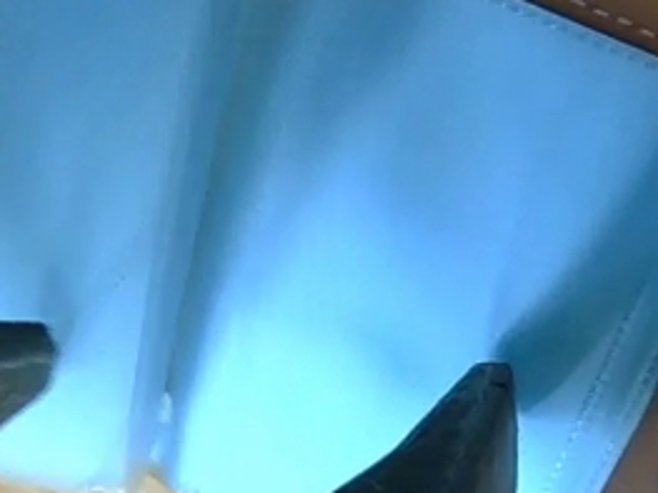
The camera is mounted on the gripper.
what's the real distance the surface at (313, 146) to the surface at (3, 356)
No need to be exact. 5 centimeters
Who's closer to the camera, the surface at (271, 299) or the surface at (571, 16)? The surface at (571, 16)
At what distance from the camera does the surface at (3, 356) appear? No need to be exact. 14 centimeters
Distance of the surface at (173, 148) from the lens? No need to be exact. 15 centimeters
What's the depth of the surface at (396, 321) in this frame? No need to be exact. 15 centimeters
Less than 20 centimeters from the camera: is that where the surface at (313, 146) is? Yep
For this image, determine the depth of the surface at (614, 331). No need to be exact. 14 centimeters
